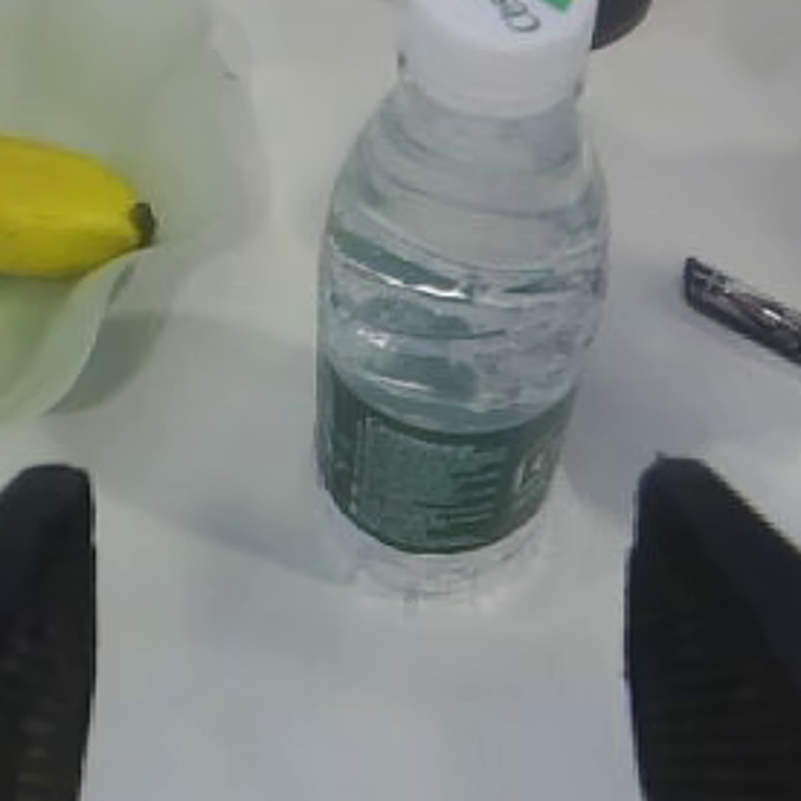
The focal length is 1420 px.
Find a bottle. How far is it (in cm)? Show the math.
Location: (465, 242)
Opposite edges: (323, 256), (605, 265)
Apparent span = sqrt((605 - 323)^2 + (265 - 256)^2) = 282 px
True span ≈ 5.5 cm
Depth = focal length * true span / apparent span = 1420 * 5.5 / 282 = 27.7 cm
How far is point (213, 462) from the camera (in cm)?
37.6
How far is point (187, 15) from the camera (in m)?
0.41
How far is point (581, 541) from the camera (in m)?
0.36
